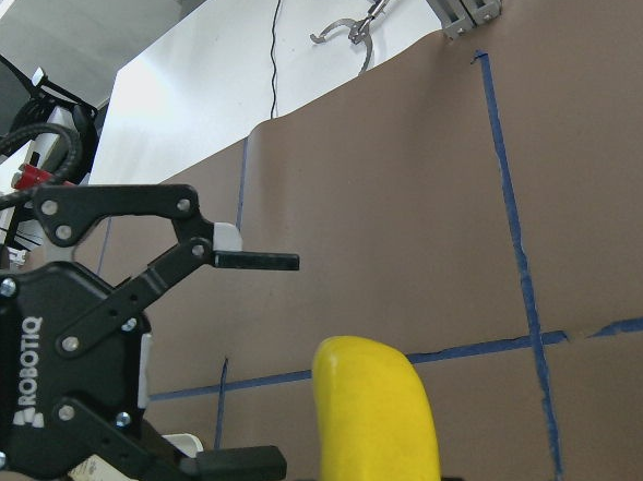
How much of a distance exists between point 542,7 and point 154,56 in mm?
1223

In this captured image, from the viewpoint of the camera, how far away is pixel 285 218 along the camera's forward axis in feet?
2.268

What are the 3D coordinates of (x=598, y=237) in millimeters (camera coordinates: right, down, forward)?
(235, -3, 423)

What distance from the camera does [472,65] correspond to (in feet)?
1.888

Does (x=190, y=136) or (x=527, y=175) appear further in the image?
(x=190, y=136)

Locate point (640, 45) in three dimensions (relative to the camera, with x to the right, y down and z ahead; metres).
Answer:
(0.295, -0.181, 0.458)

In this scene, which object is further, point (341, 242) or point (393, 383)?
point (341, 242)

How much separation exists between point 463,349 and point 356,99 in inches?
14.73

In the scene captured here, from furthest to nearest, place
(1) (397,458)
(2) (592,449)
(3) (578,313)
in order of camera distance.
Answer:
(3) (578,313)
(2) (592,449)
(1) (397,458)

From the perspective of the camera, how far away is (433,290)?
506mm

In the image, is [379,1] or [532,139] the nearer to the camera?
[532,139]

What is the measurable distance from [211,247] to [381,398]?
0.111 meters

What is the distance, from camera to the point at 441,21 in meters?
0.578

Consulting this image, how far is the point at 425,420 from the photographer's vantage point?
0.145 meters

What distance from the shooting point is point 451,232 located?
1.693 ft

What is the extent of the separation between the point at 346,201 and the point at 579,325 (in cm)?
30.7

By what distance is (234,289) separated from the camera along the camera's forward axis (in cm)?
70.8

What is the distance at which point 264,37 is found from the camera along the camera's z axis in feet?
3.637

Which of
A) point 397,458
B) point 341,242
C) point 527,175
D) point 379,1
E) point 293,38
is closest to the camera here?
point 397,458

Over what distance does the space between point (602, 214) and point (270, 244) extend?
40.8 cm

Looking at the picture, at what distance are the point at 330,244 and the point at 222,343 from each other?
0.675ft

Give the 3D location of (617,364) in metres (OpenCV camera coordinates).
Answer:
(0.227, 0.095, 0.382)

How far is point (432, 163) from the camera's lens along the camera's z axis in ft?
1.848
